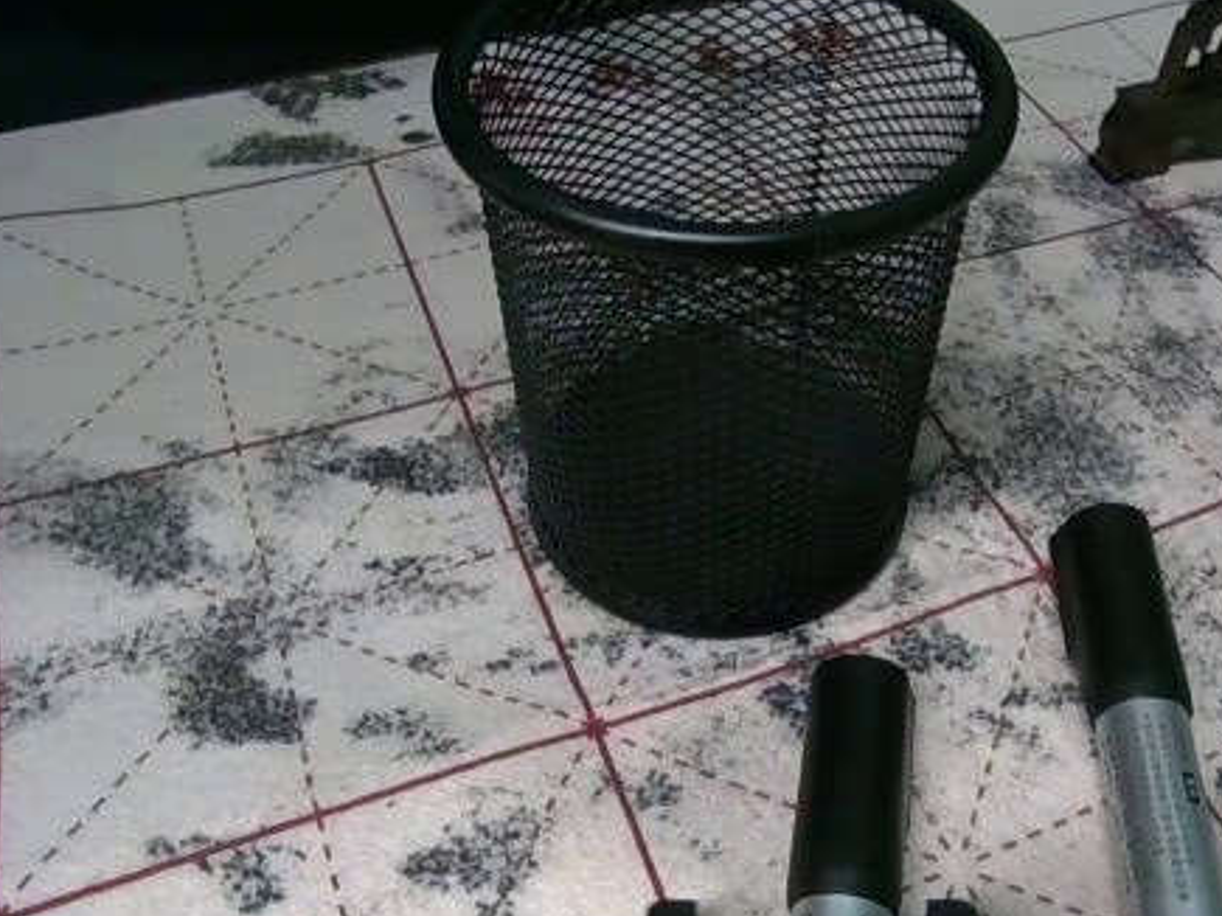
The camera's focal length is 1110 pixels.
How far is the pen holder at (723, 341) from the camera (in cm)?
17.7
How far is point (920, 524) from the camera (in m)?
0.240
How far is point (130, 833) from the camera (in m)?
0.189
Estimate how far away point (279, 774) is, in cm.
19.7
